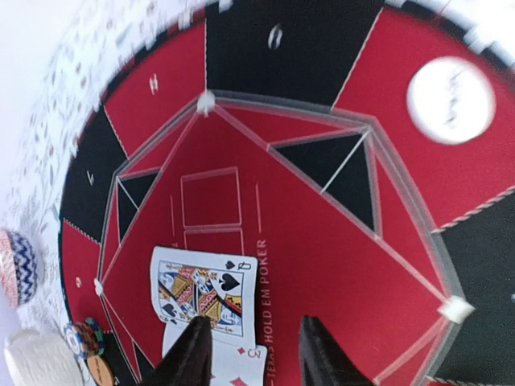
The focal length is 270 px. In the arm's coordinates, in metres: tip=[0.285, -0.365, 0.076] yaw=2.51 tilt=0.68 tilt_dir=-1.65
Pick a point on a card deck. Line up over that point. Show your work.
Card deck: at (191, 283)
Going straight down, the gripper lands at: (297, 291)
Offset right in the image ≈ -0.072 m
Offset up in the image ≈ 0.000 m
Image right, in the arm's axes = (cos(yaw), sin(yaw)) = (cos(2.51), sin(2.51)) = (-0.807, 0.590)
Image up, in the arm's axes = (-sin(yaw), cos(yaw)) = (-0.590, -0.807)
Move = offset right × image right + offset up × image up = -0.072 × (-0.807, 0.590) + 0.000 × (-0.590, -0.807) = (0.058, -0.042) m
New position = tip + move = (0.285, -0.365) + (0.058, -0.042) = (0.343, -0.407) m
Length of the move = √(0.058² + (-0.042)²) = 0.072 m
Lined up already (within 0.02 m)? 0.072 ≥ 0.02, so no
